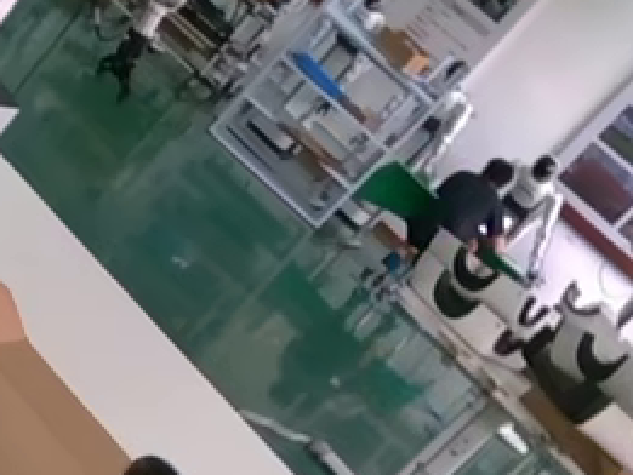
Operator: What's the range from the camera to point (515, 284), in meters?
Robot: 1.81 m
Operator: What is the depth value of point (377, 156), in meters?
Robot: 5.69 m
Operator: please estimate depth for point (469, 372)
Answer in meters.
Robot: 1.72 m
Operator: Am I right that point (40, 396) is closer to the camera than point (430, 156), or not?
Robot: yep
